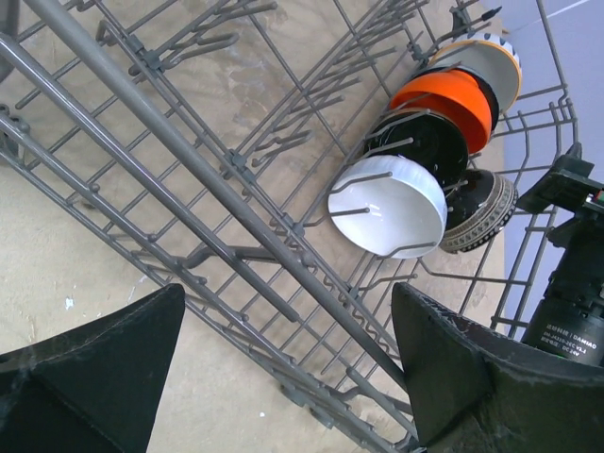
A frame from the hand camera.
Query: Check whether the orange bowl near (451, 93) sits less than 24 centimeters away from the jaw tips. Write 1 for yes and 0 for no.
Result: 0
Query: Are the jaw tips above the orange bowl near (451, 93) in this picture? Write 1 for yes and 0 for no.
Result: 0.
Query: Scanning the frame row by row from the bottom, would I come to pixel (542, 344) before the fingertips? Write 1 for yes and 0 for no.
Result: 1.
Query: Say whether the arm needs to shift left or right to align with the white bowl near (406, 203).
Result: Right.
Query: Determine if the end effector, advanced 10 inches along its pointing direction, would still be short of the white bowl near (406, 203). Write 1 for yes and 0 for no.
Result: 0
